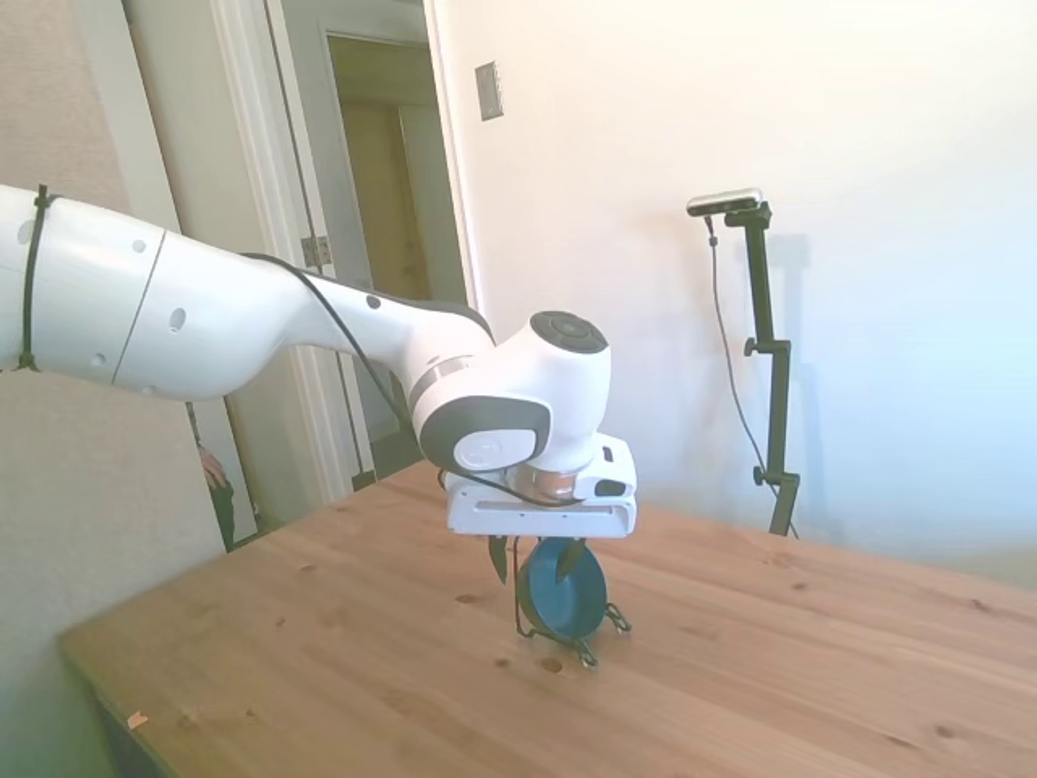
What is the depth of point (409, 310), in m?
0.589
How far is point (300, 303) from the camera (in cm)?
49.7
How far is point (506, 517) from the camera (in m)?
0.657
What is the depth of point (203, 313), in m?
0.397
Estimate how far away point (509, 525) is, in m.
0.664
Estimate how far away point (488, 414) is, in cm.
50.9
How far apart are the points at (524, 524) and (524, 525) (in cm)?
0.2
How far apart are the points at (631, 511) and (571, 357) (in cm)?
21.1
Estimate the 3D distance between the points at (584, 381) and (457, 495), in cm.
19.3
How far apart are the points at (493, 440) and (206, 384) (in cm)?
21.5
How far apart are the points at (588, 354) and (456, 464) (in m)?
0.142
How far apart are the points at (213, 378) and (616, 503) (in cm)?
39.7
